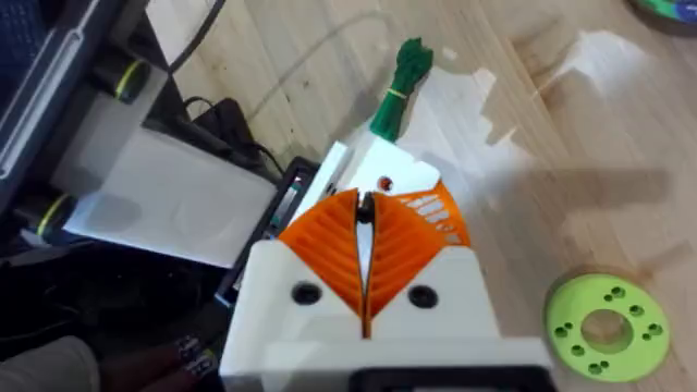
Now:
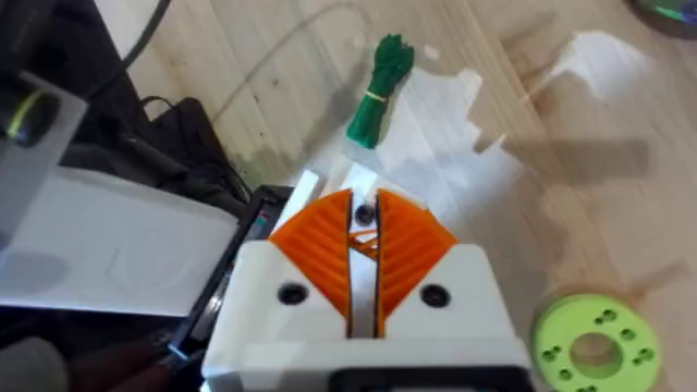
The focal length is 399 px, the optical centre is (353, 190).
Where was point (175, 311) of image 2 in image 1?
[222, 262]
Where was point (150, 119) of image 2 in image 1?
[192, 118]
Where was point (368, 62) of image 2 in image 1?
[391, 64]
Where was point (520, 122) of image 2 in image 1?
[530, 115]
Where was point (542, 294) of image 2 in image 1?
[554, 276]
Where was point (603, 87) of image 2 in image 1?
[608, 83]
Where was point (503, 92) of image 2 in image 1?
[515, 88]
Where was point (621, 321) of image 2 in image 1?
[629, 298]
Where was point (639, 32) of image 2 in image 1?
[640, 31]
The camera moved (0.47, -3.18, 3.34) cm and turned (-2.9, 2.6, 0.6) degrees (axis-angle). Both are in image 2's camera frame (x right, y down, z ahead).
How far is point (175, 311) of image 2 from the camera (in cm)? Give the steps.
Same point in image 1: (222, 262)
Lens distortion: small
With the camera's turn undone = (222, 262) rotated by (2.9, -2.6, -0.6) degrees = (203, 244)
Parallax in y = 244 − 311 = -67 px
Pixels from centre = 244 − 190 = 54 px
Depth = (focal length × move down − pixels from centre × move ahead) / parallax = (399 × (-3.18) − 54 × 3.34) / (-67) = (-1268.82 − 180.36) / (-67) = -1449.18 / (-67) = 21.6 cm
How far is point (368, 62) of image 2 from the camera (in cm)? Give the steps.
Same point in image 1: (391, 64)
Lens distortion: small
With the camera's turn undone = (391, 64) rotated by (2.9, -2.6, -0.6) degrees = (372, 42)
Parallax in y = 42 − 62 = -20 px
Pixels from centre = 42 − 190 = -148 px
Depth = (focal length × move down − pixels from centre × move ahead) / parallax = (399 × (-3.18) − (-148) × 3.34) / (-20) = (-1268.82 − (-494.32)) / (-20) = -774.5 / (-20) = 38.7 cm
